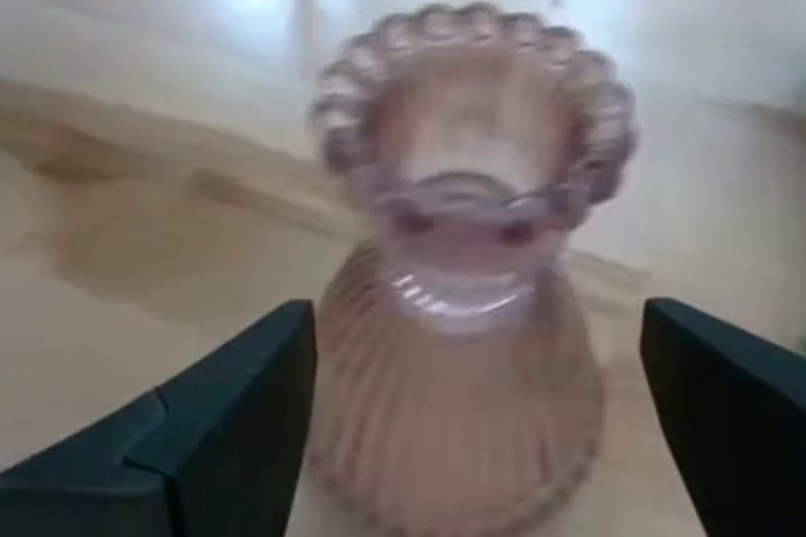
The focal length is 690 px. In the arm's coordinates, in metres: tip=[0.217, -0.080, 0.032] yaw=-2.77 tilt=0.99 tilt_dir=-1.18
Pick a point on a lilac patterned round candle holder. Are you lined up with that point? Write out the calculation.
Lilac patterned round candle holder: pixel (472, 114)
Where the gripper would land, going straight down: (494, 336)
Gap right in the image ≈ -0.004 m
Gap up in the image ≈ 0.019 m
Image right, in the arm's axes = (cos(yaw), sin(yaw)) = (cos(-2.77), sin(-2.77)) = (-0.932, -0.363)
Image up, in the arm's axes = (-sin(yaw), cos(yaw)) = (0.363, -0.932)
Move = gap right × image right + gap up × image up = -0.004 × (-0.932, -0.363) + 0.019 × (0.363, -0.932) = (0.011, -0.016) m
Target = tip + move = (0.217, -0.080) + (0.011, -0.016) = (0.228, -0.096) m
Length of the move = √(0.011² + (-0.016)²) = 0.019 m
Lined up (within 0.02 m)? 0.019 < 0.02, so yes
